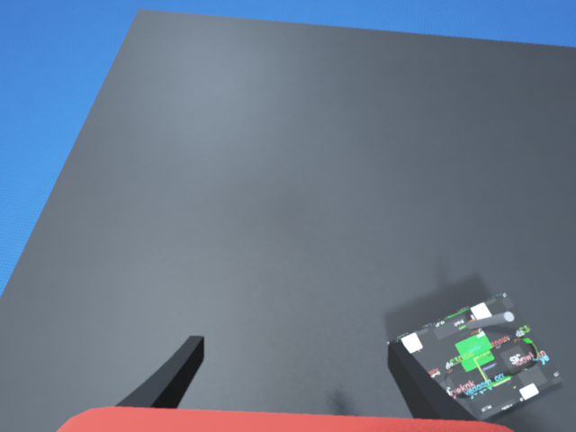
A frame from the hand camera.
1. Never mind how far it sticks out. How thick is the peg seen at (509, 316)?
roughly 7 millimeters
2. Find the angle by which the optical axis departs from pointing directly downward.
roughly 24°
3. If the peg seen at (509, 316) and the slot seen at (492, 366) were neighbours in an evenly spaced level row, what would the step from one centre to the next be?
roughly 38 millimeters
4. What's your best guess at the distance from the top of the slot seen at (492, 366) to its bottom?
roughly 8 millimeters
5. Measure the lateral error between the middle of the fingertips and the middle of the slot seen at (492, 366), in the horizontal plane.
roughly 180 millimeters
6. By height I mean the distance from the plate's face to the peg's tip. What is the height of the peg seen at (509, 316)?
roughly 64 millimeters
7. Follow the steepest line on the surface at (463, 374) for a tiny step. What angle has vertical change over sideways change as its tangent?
roughly 0°
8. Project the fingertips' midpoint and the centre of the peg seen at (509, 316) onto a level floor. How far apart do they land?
roughly 170 millimeters
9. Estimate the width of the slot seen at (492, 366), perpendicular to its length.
roughly 27 millimeters
